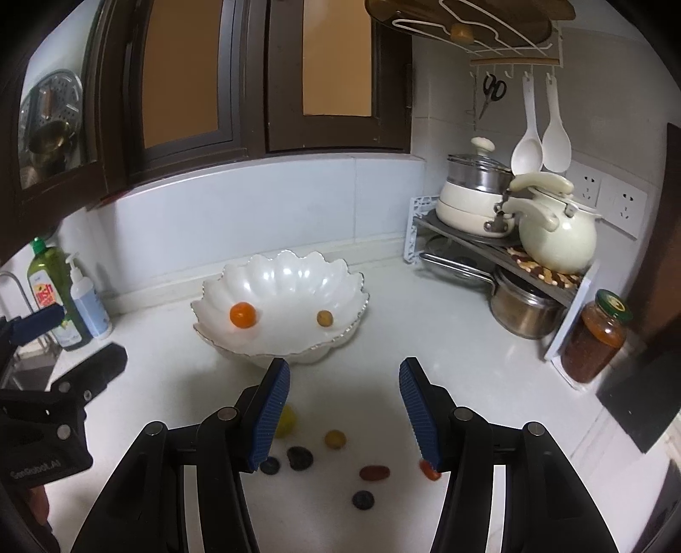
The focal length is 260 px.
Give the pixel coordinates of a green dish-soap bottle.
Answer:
(49, 289)

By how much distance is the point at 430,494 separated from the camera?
0.657ft

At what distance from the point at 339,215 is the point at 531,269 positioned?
0.393m

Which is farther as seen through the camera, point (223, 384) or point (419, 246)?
point (419, 246)

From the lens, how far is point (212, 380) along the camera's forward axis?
325 mm

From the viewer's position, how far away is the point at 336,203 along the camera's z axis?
52.8 centimetres

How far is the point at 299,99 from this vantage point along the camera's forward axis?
16.97 inches

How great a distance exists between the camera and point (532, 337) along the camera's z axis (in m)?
0.384

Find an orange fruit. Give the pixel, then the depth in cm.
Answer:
(242, 314), 39.5 cm

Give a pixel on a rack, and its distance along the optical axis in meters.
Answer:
[507,261], 0.366 meters

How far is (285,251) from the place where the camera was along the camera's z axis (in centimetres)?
50.6

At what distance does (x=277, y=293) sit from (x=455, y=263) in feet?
1.138

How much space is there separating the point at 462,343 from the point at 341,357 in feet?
0.644

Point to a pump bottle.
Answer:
(89, 304)

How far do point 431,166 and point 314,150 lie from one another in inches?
10.93

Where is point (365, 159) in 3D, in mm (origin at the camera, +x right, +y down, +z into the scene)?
(43, -275, 495)

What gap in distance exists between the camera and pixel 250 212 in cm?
47.2

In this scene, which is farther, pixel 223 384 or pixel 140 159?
pixel 140 159

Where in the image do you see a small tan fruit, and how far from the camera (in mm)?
[325, 318], 405 mm

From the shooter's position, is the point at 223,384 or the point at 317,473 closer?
the point at 317,473

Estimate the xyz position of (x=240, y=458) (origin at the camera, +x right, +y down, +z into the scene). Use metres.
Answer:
(-0.029, 0.047, 0.059)

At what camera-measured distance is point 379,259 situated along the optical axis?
628 millimetres

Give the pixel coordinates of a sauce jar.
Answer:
(596,336)
